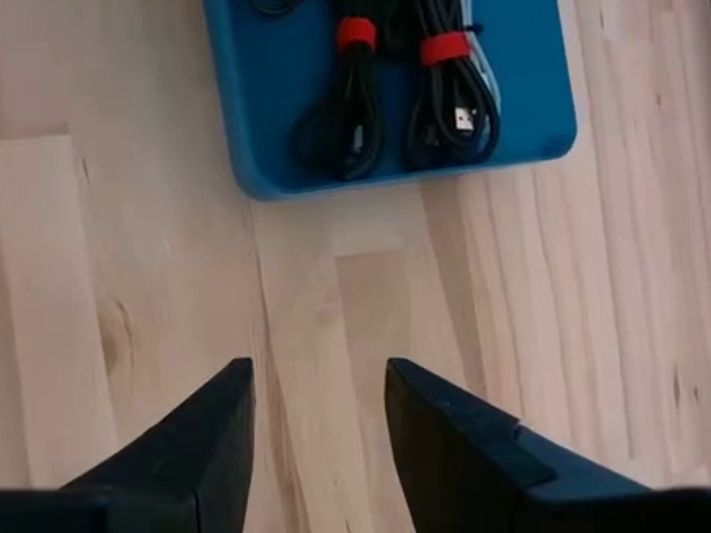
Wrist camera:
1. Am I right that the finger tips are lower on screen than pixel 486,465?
No.
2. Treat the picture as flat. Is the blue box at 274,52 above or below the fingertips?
Above.
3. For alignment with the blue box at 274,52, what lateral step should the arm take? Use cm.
Left by 1.2 cm.
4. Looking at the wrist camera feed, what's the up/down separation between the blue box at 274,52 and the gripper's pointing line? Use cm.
Up by 7.5 cm.
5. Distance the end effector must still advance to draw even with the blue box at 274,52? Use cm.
Around 23.9 cm.
